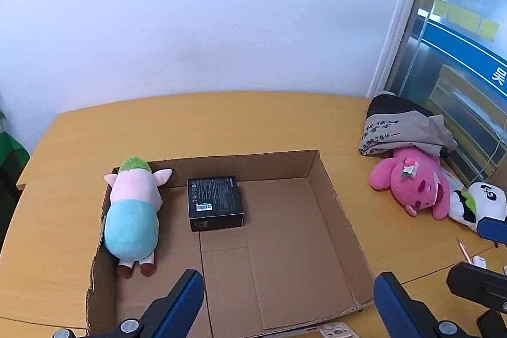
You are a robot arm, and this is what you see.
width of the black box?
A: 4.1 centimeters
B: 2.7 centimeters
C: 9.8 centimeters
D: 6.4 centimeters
C

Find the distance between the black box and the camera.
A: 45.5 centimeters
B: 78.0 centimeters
A

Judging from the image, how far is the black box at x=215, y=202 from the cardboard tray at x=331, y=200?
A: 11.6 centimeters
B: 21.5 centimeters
B

